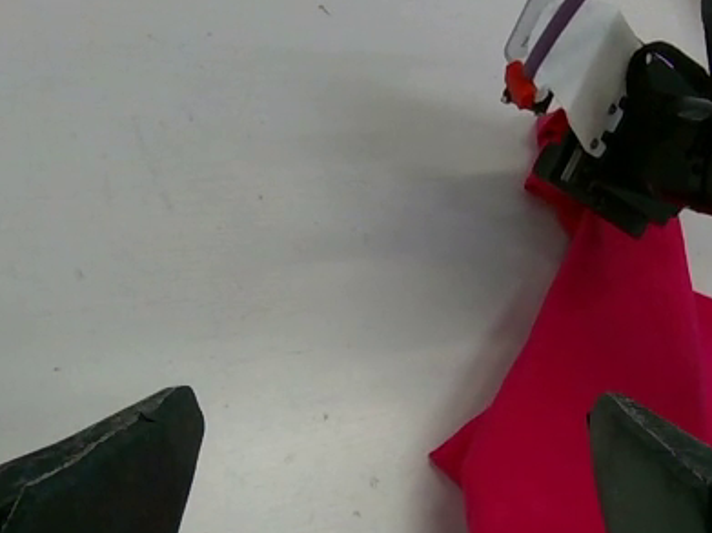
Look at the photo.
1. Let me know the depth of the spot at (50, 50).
It's 43.4 cm away.
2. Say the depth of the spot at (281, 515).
Depth: 36.6 cm.
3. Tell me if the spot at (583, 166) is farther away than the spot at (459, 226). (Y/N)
N.
